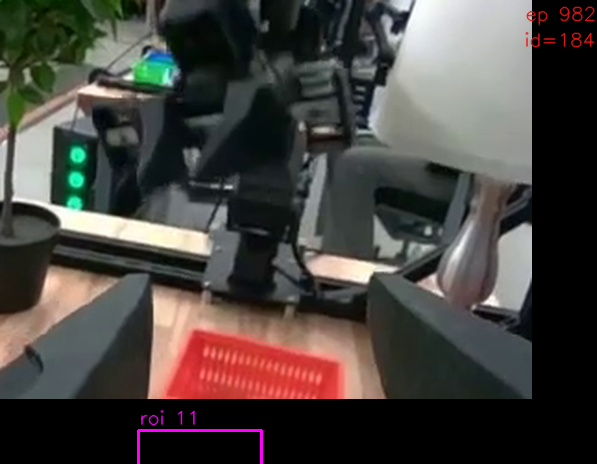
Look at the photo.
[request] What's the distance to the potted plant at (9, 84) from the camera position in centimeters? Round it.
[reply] about 58 centimeters
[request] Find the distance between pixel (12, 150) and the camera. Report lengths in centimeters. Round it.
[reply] about 65 centimeters
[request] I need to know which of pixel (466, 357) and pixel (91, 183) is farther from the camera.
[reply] pixel (91, 183)
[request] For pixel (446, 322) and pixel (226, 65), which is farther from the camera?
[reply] pixel (226, 65)
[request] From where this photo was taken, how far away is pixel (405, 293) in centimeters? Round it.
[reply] about 10 centimeters
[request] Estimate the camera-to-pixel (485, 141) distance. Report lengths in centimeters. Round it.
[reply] about 51 centimeters
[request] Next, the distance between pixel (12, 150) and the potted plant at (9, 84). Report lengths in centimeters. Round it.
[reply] about 9 centimeters
